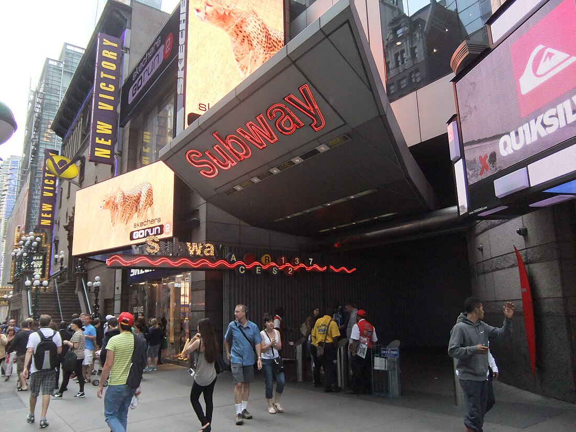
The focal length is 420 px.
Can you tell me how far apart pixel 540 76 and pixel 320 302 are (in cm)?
1184

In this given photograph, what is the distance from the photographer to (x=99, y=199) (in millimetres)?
21500

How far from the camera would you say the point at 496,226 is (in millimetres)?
10148

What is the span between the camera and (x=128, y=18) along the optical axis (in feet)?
94.7

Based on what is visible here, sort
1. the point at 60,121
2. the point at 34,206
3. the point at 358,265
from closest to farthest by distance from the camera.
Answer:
the point at 358,265 → the point at 60,121 → the point at 34,206

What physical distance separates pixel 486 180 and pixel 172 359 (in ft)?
44.1

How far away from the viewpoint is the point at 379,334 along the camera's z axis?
18.6 meters

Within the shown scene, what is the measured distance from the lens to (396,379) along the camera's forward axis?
9.22 metres

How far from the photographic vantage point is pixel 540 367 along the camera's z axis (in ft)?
26.4

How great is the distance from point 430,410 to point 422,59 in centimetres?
971

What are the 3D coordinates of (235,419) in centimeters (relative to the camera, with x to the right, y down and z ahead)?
(-95, 370, 759)

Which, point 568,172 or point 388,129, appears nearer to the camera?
point 568,172

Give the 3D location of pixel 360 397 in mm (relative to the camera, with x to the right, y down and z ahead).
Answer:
(1611, 4024, 9266)

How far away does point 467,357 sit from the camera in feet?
16.9

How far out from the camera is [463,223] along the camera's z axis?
11.8 meters

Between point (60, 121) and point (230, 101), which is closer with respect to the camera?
point (230, 101)

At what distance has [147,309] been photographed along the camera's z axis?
19.1 meters

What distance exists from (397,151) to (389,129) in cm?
77

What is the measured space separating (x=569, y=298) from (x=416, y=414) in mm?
3439

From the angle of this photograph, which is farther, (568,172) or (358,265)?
(358,265)

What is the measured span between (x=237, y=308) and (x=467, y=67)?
6.78m

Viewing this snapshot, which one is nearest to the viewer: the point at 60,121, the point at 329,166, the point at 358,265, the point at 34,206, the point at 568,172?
the point at 568,172

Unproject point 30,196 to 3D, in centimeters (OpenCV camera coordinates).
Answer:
(-3896, -293, 6303)
